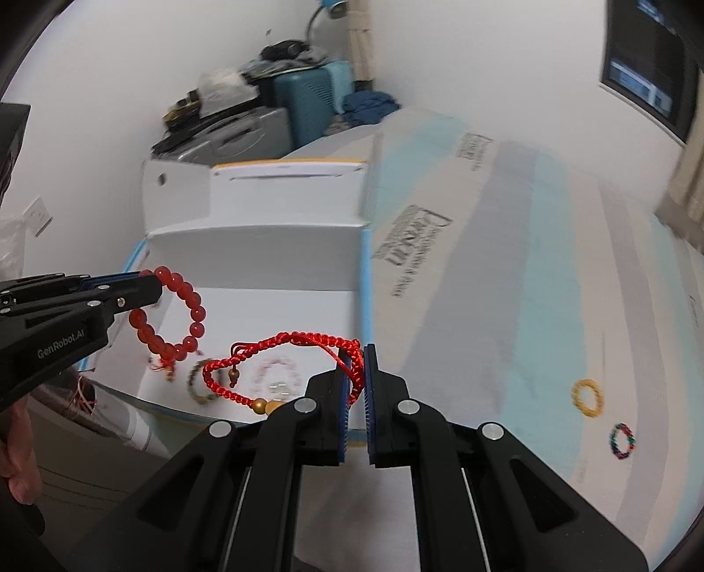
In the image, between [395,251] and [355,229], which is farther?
[395,251]

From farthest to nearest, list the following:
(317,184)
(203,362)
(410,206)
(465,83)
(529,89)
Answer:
1. (465,83)
2. (529,89)
3. (410,206)
4. (317,184)
5. (203,362)

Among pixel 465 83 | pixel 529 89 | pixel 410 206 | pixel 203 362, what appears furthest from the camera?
pixel 465 83

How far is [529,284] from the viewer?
1.411 ft

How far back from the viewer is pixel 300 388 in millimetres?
307

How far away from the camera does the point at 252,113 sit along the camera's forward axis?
725 millimetres

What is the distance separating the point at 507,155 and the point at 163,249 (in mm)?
1018

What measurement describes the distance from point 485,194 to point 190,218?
0.70 m

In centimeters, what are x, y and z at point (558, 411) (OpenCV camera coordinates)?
(27.6, 17.2, 27.2)

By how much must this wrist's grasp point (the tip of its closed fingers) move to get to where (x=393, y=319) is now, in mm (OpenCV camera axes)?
(47, 9, 248)

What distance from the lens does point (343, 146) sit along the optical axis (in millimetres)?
795

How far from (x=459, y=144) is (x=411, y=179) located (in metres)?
0.34

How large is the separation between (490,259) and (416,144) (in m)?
0.55

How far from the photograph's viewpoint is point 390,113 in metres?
0.96

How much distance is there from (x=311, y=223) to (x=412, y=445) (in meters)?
0.29

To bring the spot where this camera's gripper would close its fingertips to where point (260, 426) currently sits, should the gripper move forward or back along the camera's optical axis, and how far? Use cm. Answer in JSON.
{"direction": "back", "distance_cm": 5.8}

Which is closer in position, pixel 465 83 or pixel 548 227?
pixel 548 227

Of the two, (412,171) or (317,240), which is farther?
(412,171)

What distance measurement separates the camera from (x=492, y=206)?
0.60 metres

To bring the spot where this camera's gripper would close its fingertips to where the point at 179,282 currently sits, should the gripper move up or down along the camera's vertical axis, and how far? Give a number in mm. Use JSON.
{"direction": "up", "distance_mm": 40}

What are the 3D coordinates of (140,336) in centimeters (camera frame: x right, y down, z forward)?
(-14.2, 3.2, 13.2)

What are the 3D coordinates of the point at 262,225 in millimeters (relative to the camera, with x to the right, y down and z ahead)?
(-120, -77, 319)

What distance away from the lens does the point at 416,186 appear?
2.095 feet

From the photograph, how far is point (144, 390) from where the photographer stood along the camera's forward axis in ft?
0.92

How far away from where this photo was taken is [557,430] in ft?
0.83

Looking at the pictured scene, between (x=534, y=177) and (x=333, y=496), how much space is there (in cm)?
97.4

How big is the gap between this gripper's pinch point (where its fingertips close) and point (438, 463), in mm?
79
